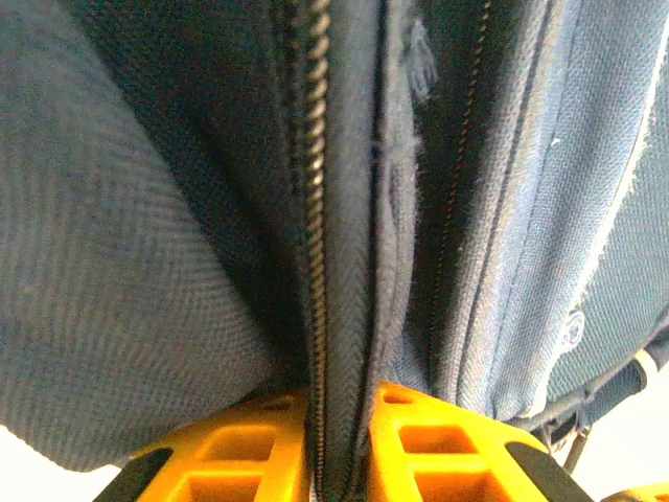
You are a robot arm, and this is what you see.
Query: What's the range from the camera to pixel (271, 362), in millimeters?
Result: Around 73 millimeters
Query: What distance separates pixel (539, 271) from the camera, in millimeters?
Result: Around 95 millimeters
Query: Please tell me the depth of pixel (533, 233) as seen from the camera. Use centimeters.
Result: Around 8.9 centimeters
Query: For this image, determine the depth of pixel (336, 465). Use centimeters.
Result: Around 7.0 centimeters
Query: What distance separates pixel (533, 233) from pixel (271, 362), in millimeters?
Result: Around 62 millimeters
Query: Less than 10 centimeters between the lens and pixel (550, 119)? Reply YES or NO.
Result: YES
